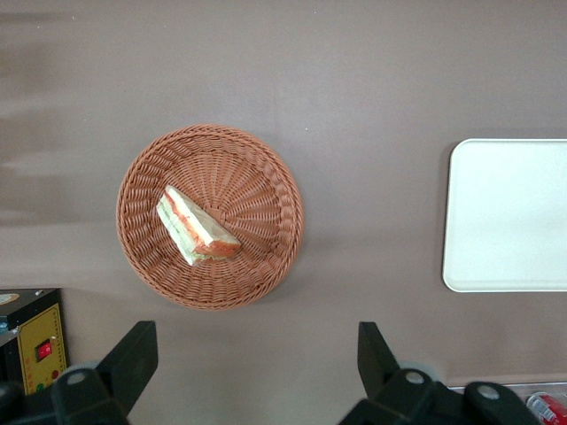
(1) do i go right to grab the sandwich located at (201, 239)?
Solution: no
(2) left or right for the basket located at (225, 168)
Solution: left
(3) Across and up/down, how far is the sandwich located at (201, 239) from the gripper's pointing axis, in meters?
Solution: left by 0.10 m; down by 0.03 m
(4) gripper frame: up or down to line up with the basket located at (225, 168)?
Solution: up
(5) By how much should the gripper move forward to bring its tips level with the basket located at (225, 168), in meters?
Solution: about 0.42 m
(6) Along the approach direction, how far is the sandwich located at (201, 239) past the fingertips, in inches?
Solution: about 12 in
